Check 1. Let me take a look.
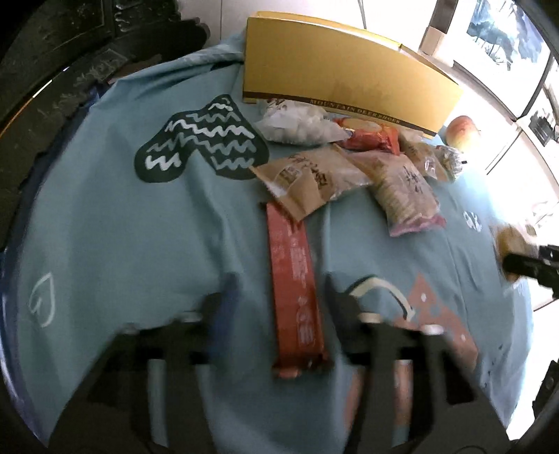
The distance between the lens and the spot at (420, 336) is 6.3 cm.
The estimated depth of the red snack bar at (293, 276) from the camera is 13.5 cm.
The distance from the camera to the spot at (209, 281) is 13.4 cm.
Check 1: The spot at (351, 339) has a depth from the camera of 7.0 cm.
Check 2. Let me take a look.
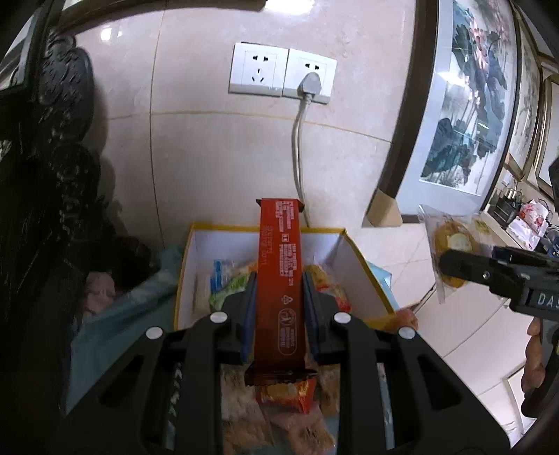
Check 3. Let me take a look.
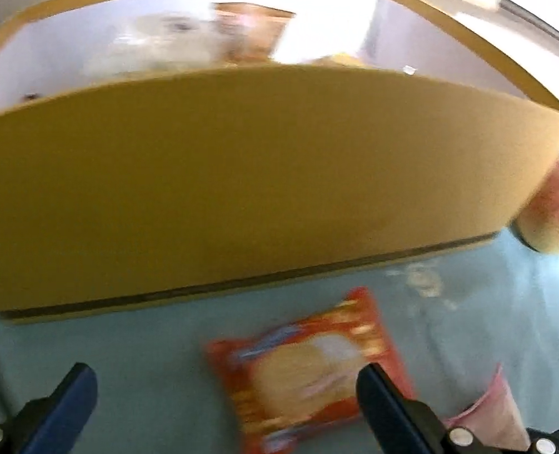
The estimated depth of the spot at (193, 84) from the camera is 7.6 cm.
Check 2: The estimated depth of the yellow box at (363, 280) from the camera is 37.5 cm.
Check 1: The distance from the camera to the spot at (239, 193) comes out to 17.3 cm.
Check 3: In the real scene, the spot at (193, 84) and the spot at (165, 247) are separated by 6.8 cm, point to point.
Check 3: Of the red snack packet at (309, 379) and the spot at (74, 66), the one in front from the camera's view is the red snack packet at (309, 379).
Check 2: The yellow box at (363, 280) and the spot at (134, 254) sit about 43.0 cm from each other.
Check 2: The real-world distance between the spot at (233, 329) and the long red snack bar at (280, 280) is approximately 4.3 cm.
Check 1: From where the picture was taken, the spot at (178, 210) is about 15.9 cm away.
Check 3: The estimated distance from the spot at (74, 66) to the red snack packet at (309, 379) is 29.9 cm.
